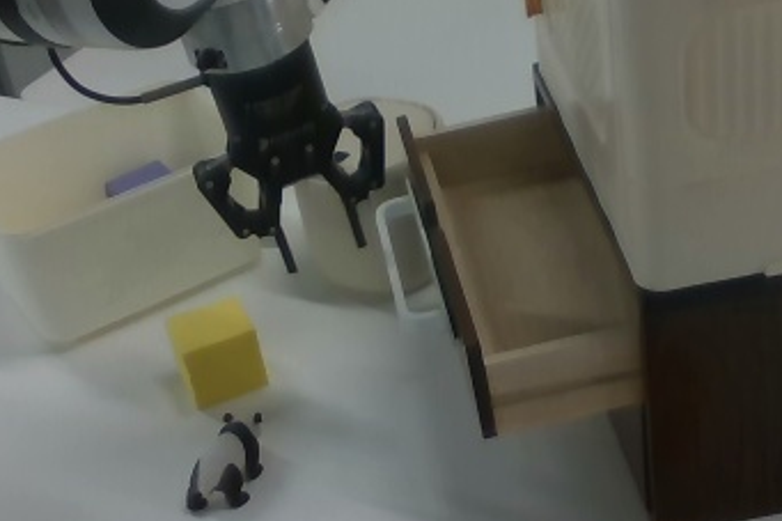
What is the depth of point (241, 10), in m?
0.875
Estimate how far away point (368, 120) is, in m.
0.976
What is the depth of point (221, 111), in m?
0.939
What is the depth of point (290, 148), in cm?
97.0
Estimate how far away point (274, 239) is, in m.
1.008
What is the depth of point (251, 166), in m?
0.968
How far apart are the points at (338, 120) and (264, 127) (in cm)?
6.3
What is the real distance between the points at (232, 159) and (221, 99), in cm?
5.1
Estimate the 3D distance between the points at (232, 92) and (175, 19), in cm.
12.1
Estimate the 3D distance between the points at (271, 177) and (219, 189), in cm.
3.7
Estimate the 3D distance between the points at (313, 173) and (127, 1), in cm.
24.0
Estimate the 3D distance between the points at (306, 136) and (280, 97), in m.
0.054
